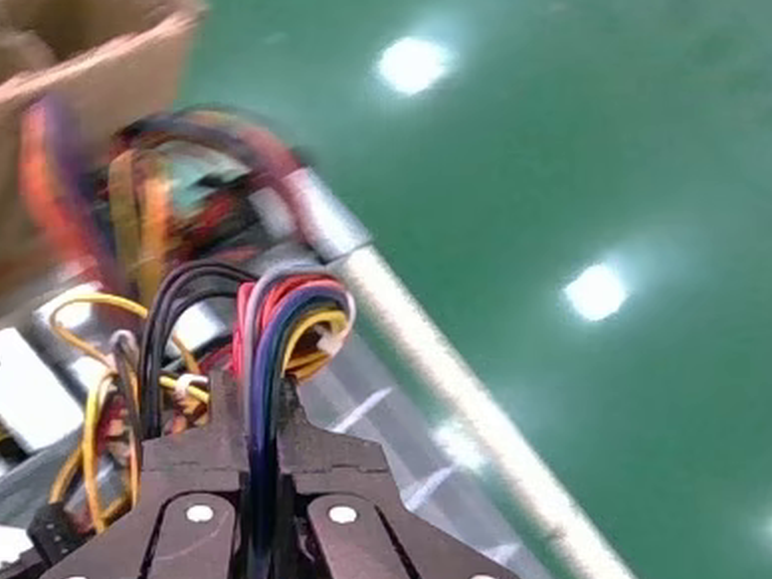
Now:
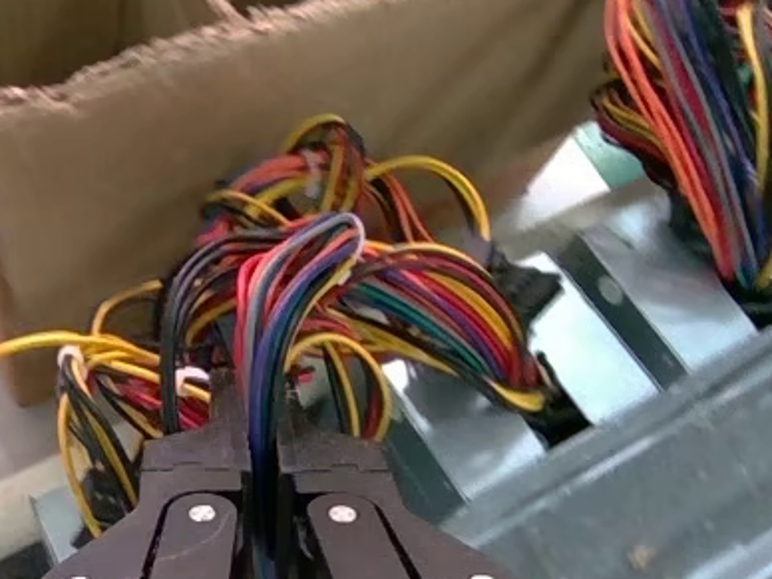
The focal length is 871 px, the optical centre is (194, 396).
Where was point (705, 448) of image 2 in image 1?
hidden
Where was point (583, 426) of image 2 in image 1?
[37, 454]
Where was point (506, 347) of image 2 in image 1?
out of view
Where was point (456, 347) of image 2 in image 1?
out of view
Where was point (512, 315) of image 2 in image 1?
out of view
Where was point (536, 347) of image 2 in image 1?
out of view
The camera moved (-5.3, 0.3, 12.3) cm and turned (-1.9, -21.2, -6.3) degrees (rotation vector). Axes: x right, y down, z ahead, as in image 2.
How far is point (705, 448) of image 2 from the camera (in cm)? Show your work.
Match in image 1: hidden, so can't triangulate
Estimated depth ≈ 45.7 cm
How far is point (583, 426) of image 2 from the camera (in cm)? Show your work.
Match in image 1: (37, 454)
Lens distortion: small
With the camera's turn undone = (37, 454) rotated by (1.9, 21.2, 6.3) degrees = (359, 425)
Parallax in x = 359 − 583 = -224 px
Pixels from centre = 359 − 194 = 165 px
Depth = (focal length × move right − pixels from centre × move ahead) / parallax = (871 × (-5.3) − 165 × 12.3) / (-224) = (-4616.3 − 2029.5) / (-224) = -6645.8 / (-224) = 29.7 cm
